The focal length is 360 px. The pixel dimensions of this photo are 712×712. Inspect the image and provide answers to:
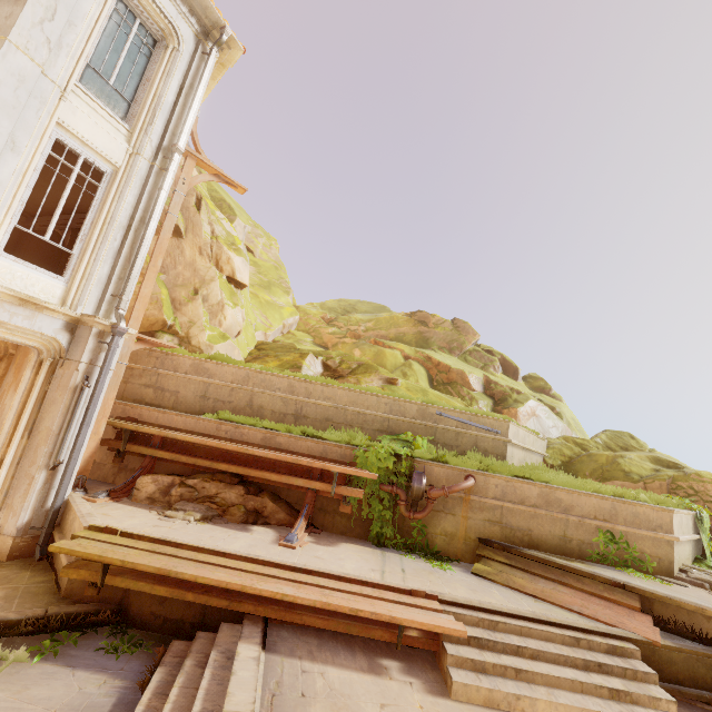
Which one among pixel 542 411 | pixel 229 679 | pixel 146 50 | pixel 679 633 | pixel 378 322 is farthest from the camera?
pixel 378 322

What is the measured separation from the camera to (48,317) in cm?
677

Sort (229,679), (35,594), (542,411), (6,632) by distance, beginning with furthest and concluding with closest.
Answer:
(542,411) > (35,594) > (6,632) > (229,679)

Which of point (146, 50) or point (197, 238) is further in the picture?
point (197, 238)

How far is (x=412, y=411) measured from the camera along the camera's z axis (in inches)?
404

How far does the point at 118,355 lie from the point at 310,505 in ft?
17.4

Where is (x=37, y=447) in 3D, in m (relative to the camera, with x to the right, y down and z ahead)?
(-5.96, 1.72, 6.66)

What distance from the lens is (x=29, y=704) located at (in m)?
3.79

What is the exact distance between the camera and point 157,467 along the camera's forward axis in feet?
28.6

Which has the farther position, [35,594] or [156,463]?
[156,463]

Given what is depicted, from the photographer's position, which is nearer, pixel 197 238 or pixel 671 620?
pixel 671 620

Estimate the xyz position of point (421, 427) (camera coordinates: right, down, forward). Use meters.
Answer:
(1.86, 2.05, 10.20)

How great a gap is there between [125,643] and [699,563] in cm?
1226

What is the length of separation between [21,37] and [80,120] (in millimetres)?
1293

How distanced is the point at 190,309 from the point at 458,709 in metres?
12.6

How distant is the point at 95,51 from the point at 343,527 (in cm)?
1157

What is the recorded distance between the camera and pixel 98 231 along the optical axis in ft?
24.6

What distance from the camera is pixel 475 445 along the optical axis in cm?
1025

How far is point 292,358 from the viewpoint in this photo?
560 inches

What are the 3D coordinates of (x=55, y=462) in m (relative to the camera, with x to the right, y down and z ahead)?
(-5.63, 1.99, 6.66)

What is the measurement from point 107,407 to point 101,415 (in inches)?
7.5

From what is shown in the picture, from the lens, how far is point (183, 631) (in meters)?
5.37

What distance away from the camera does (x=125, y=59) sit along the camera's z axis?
8039 millimetres
